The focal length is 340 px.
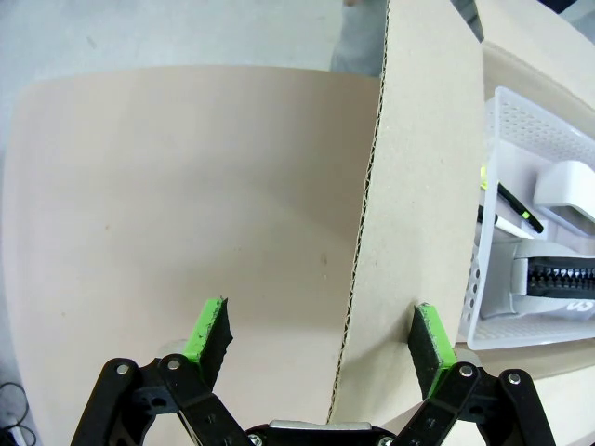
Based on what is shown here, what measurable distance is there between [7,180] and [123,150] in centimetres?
13.9

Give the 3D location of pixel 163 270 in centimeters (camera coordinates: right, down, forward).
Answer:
(-11.6, 3.7, 27.3)

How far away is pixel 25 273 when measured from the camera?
0.250 meters

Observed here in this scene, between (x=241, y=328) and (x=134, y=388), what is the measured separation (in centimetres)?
20.3

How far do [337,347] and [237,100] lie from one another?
241 mm

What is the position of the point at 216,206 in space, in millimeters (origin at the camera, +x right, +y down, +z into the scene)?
(-69, -18, 279)

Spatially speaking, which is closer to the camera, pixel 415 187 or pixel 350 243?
pixel 415 187

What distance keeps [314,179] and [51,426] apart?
39.2cm

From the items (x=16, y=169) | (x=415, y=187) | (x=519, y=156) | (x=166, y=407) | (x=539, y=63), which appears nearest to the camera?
(x=166, y=407)

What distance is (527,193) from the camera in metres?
0.316

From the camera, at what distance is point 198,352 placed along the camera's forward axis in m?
0.103

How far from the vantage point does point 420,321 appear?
13.0 cm

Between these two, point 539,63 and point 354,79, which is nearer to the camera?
point 539,63

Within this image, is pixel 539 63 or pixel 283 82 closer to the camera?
pixel 539 63

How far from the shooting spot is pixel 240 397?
0.285 meters

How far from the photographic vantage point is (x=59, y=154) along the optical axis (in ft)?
0.835

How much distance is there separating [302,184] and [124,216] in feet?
0.523

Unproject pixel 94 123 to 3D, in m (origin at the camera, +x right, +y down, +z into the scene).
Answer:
(-0.187, -0.096, 0.260)

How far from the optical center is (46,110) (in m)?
0.250

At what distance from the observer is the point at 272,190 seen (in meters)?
0.286

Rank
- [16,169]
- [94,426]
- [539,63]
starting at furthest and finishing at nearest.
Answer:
[16,169]
[539,63]
[94,426]

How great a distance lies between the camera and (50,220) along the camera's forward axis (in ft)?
0.835
